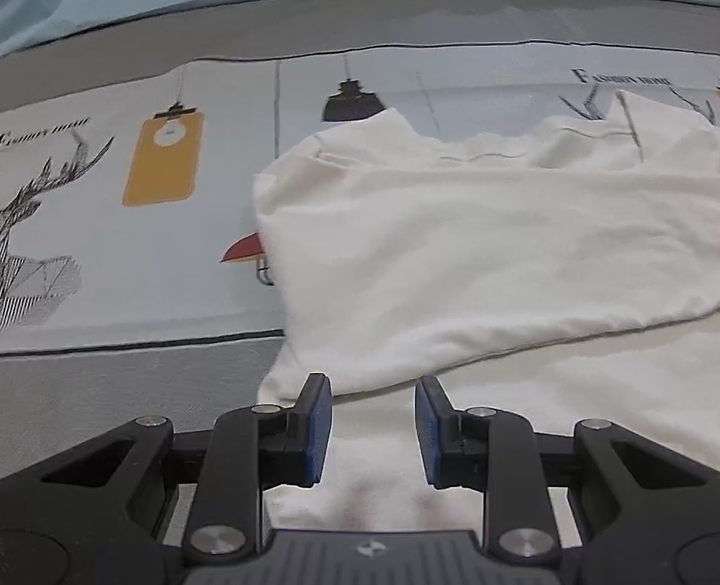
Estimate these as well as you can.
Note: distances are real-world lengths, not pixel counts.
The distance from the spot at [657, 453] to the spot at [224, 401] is 25 cm.
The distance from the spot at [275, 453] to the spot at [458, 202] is 28 cm.
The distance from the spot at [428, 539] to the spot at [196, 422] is 24 cm.
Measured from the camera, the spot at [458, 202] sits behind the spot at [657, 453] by 27 cm.
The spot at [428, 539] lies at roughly 6 cm from the camera.
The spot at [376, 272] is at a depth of 32 cm.
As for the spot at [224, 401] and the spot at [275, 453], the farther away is the spot at [224, 401].
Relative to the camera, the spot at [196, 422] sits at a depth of 28 cm.
